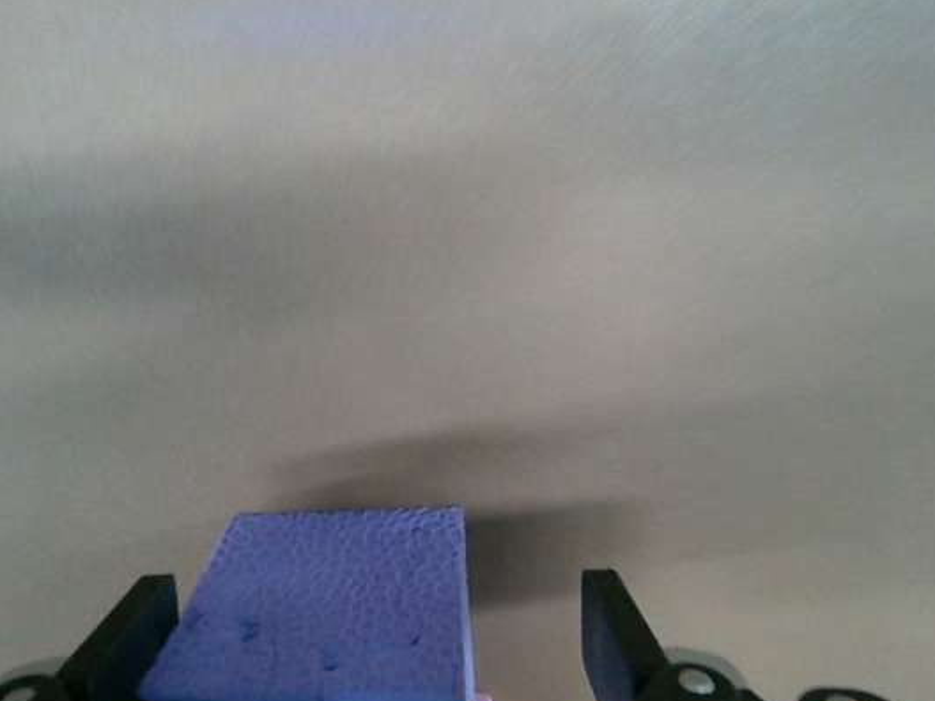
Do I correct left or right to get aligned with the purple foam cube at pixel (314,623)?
left
